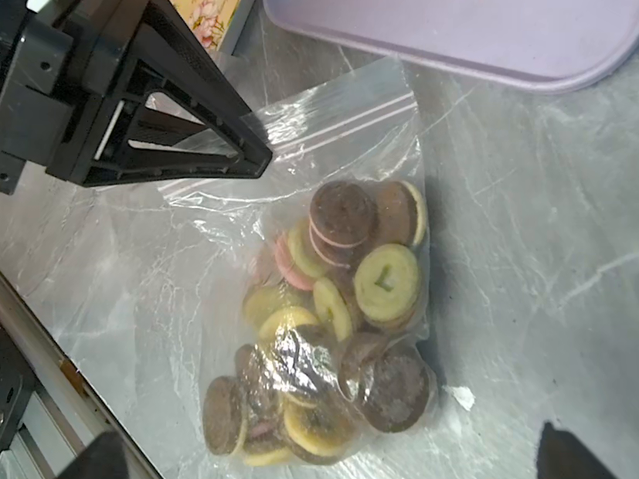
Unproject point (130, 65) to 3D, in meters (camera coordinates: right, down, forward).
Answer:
(-0.069, -0.060, 0.186)

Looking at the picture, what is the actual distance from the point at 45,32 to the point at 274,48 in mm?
176

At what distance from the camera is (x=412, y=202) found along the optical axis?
0.228 metres

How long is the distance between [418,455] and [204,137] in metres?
0.159

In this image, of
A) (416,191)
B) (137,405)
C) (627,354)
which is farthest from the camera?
(137,405)

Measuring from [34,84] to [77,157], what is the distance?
39 mm

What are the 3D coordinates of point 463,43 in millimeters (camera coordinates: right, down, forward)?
(70, -89, 239)

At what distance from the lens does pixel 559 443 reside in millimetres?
92

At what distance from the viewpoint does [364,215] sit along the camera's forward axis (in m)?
0.227

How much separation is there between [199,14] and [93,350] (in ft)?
0.764

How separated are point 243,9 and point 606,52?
224mm

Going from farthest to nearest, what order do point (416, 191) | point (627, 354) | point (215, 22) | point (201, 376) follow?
1. point (215, 22)
2. point (201, 376)
3. point (416, 191)
4. point (627, 354)

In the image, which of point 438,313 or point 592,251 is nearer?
point 592,251

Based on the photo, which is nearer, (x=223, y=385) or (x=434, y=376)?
(x=434, y=376)

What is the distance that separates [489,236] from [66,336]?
0.316 meters

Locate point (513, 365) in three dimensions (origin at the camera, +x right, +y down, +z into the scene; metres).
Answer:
(0.076, 0.044, 0.208)

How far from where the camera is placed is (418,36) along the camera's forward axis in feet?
0.835

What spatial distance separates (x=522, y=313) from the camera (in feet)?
0.685

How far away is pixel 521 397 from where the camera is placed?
20.5 cm

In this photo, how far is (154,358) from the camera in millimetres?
333

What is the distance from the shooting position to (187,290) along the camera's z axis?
327 mm

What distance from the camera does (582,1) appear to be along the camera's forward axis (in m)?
0.208

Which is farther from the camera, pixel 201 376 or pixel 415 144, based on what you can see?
pixel 201 376
